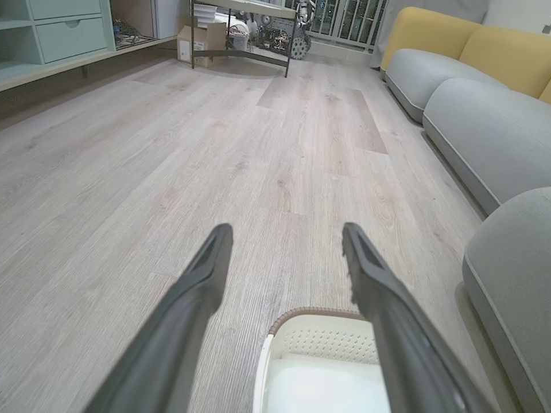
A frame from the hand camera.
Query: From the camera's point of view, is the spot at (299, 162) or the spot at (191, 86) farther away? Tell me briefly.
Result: The spot at (191, 86) is farther.
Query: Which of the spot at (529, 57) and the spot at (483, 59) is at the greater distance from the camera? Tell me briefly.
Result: My answer is the spot at (483, 59).
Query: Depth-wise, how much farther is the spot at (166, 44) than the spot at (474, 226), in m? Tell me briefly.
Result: 1.36 meters behind.
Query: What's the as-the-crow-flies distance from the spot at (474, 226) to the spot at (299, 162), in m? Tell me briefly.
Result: Straight line: 0.72 meters.
